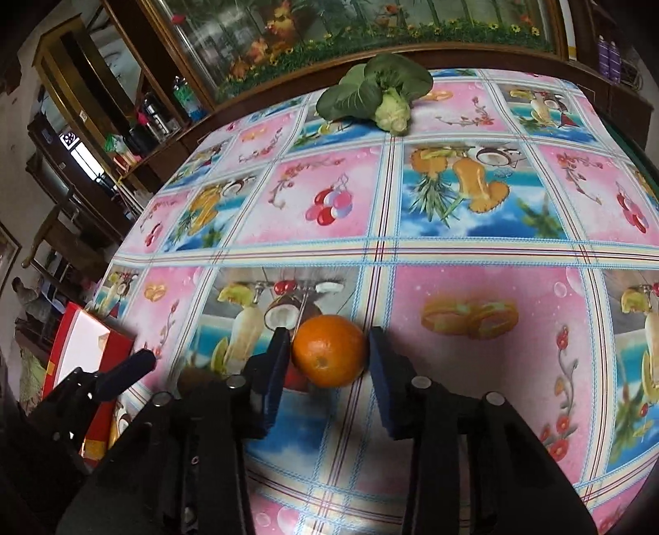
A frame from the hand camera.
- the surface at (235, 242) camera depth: 22.2cm
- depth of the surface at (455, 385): 10.0cm
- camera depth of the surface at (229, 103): 103.7cm
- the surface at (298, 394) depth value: 12.6cm
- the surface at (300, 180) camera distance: 24.2cm
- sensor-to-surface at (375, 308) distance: 13.9cm
